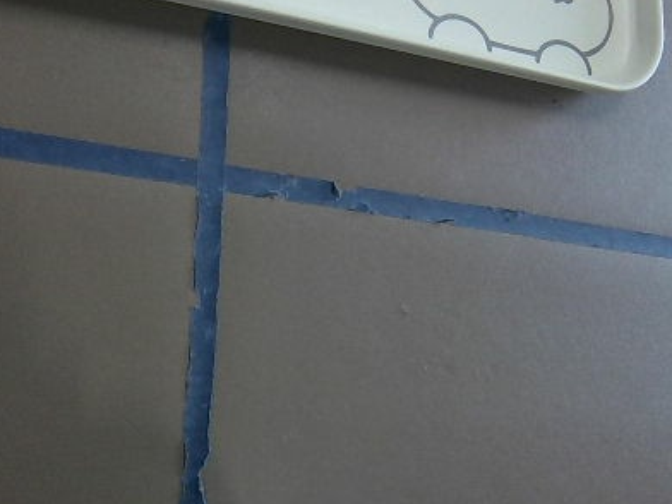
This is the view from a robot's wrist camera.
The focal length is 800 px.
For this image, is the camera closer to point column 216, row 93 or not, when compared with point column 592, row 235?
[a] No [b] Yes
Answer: b
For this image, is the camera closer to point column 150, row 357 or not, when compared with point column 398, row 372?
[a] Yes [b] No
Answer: a
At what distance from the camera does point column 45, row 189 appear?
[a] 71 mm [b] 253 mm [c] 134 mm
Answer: b
